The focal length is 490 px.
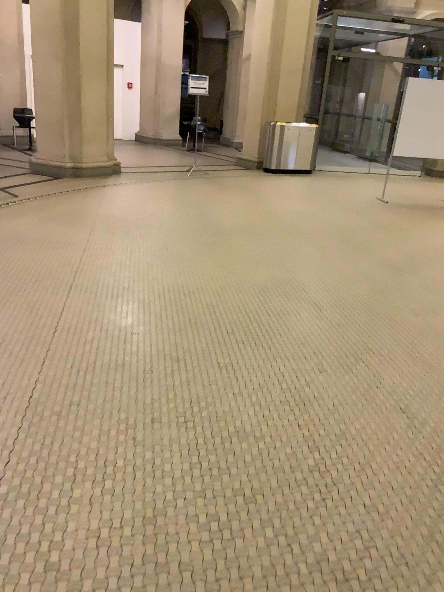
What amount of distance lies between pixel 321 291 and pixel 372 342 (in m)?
0.89

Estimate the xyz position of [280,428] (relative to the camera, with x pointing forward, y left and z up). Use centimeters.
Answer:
(237, -28, -67)

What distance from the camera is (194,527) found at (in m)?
1.79

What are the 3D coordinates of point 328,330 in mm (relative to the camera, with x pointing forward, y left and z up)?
(3428, -748, -287)

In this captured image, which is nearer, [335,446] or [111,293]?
[335,446]

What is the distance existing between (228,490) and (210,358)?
1065 millimetres

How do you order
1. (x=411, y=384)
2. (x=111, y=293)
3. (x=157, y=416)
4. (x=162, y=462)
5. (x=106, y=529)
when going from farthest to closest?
(x=111, y=293)
(x=411, y=384)
(x=157, y=416)
(x=162, y=462)
(x=106, y=529)

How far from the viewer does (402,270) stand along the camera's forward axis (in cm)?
478

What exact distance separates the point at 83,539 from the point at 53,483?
11.9 inches

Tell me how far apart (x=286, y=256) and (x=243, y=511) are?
3.29 metres

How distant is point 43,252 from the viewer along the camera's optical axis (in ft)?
14.7

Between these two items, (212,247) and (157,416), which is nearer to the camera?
(157,416)

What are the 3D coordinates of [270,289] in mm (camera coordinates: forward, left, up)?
(4082, -411, 4)

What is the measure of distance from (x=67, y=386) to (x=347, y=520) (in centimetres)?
149

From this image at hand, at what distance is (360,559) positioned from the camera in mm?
1716

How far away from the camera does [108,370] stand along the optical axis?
2723 millimetres

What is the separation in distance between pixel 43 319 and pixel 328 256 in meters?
2.91

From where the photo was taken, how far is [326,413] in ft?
8.22

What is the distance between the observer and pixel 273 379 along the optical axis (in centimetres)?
278

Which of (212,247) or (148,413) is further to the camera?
(212,247)

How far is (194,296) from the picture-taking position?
3.82 metres

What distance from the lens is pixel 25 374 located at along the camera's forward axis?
2.62m

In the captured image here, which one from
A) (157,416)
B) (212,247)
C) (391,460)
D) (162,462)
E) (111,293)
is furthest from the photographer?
(212,247)
